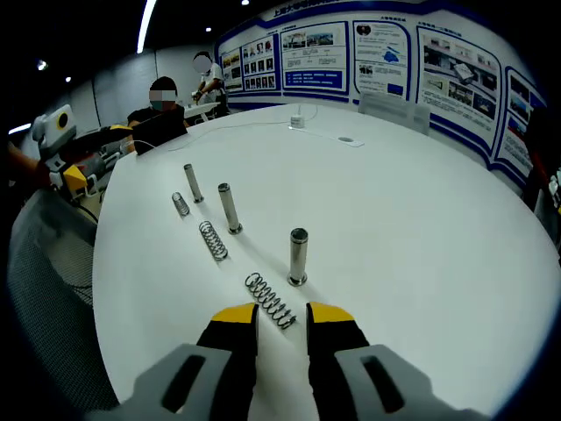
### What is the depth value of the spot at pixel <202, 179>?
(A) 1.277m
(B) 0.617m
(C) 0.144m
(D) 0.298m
D

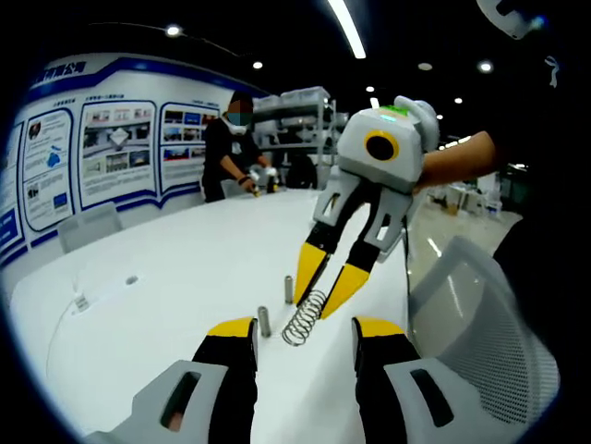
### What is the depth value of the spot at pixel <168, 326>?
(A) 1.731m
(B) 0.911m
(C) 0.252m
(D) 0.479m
C

